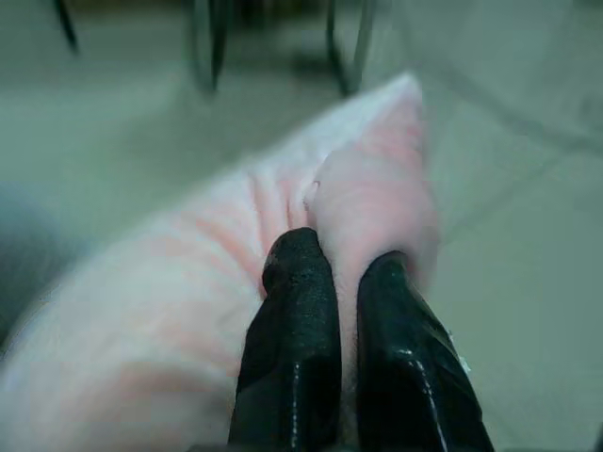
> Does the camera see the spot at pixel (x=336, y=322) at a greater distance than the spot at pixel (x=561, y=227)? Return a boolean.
false
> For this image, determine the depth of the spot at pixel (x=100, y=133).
approx. 81.7 cm
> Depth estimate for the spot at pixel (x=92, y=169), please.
approx. 77.7 cm
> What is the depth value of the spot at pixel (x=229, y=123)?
approx. 84.4 cm
